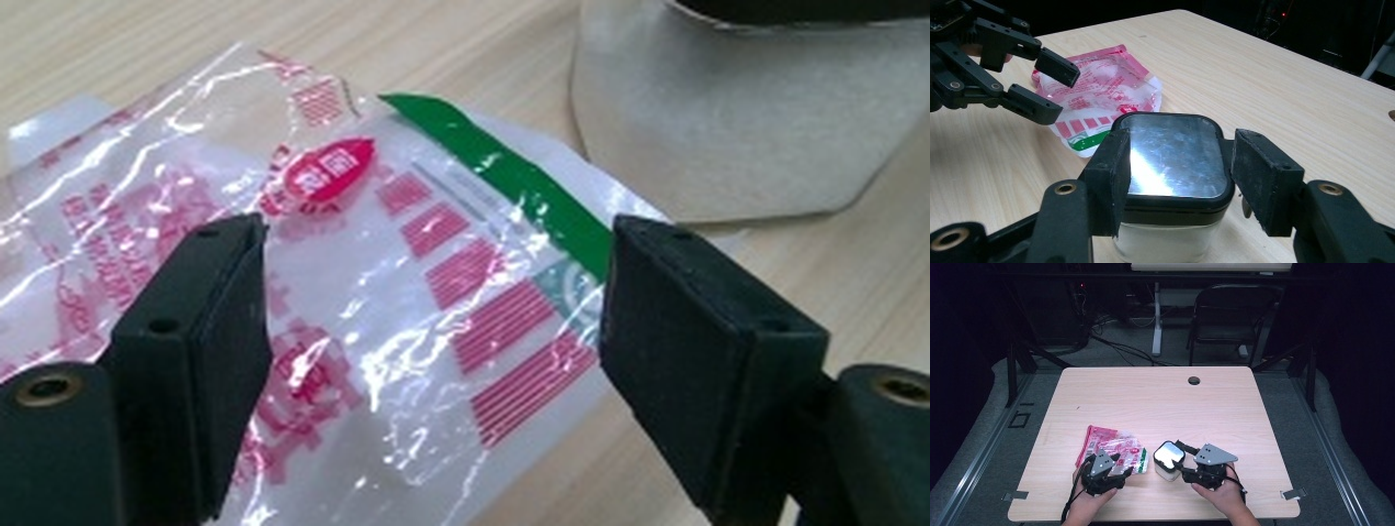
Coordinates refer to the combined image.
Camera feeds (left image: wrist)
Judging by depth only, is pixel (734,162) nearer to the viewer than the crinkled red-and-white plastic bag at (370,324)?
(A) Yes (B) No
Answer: (B)
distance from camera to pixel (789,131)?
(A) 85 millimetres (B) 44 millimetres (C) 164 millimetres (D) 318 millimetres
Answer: (C)
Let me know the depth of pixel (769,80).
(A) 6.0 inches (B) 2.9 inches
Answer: (A)
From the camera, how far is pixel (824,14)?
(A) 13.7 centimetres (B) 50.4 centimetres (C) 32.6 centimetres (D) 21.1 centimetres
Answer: (A)
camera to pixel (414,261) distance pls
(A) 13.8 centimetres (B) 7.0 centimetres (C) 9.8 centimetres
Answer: (A)
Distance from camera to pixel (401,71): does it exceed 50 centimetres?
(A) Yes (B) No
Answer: (B)
